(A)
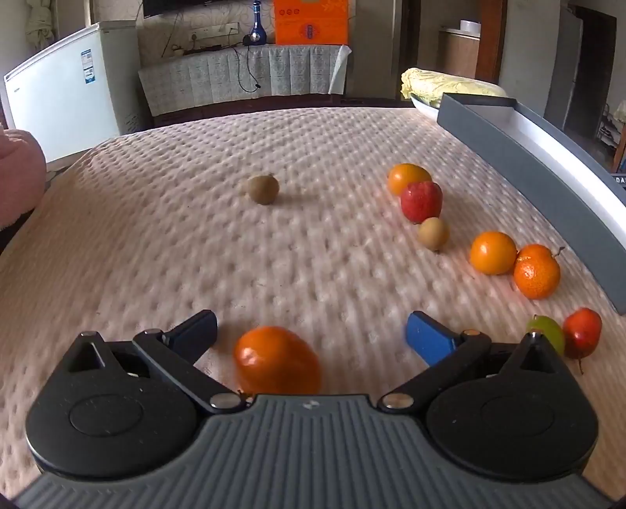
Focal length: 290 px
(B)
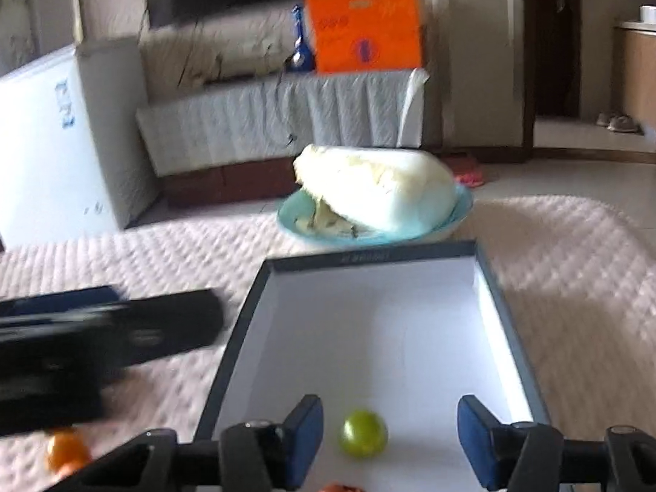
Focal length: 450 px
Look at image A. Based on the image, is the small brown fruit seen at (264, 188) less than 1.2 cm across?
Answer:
Nope.
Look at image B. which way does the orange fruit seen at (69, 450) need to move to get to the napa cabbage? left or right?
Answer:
Right.
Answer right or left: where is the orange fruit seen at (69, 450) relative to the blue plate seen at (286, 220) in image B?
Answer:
Left.
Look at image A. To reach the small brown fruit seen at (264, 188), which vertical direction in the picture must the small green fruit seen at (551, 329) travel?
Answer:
Up.
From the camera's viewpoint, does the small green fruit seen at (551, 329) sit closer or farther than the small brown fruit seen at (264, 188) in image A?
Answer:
Closer.
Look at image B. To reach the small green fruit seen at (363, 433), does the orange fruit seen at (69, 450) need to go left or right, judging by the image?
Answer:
Right.
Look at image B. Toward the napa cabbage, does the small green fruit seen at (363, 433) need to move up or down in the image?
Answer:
Up.
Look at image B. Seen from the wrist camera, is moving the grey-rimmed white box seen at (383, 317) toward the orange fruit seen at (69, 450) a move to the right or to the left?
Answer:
Left.
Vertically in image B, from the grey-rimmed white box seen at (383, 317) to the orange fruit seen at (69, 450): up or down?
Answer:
Down.
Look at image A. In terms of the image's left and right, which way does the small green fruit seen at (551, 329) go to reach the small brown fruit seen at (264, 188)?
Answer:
Left.
